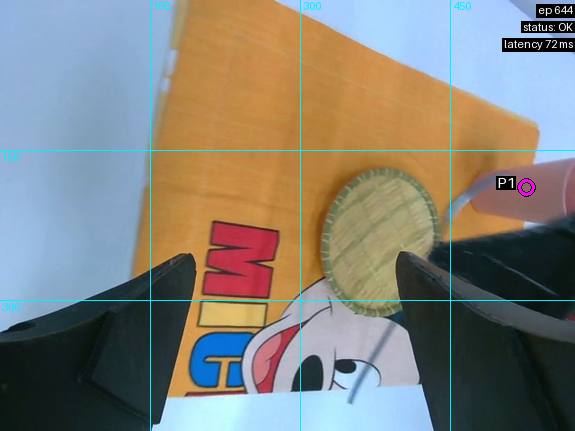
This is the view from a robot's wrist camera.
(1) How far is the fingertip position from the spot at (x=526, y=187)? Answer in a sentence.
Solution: The spot at (x=526, y=187) lies roughly 16.1 inches from the fingertips.
